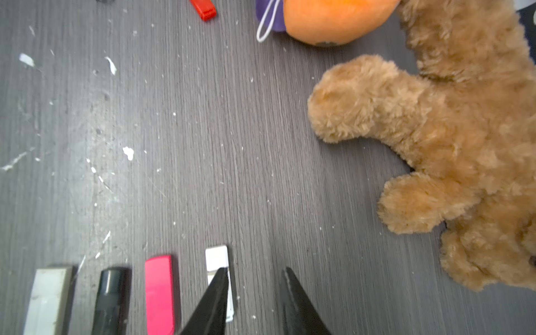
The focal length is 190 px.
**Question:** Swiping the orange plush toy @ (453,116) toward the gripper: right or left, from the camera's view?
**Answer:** left

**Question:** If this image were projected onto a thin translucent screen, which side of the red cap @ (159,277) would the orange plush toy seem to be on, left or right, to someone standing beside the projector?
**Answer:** right

